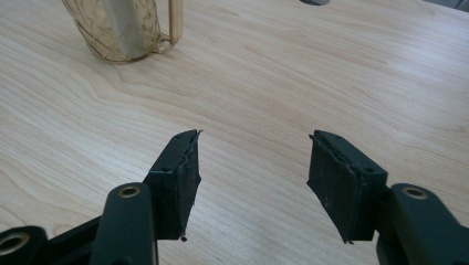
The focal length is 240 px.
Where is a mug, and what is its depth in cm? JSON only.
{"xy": [117, 24], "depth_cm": 20.3}
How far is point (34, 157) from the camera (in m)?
0.169
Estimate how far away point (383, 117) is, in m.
0.210
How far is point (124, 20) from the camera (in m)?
0.202
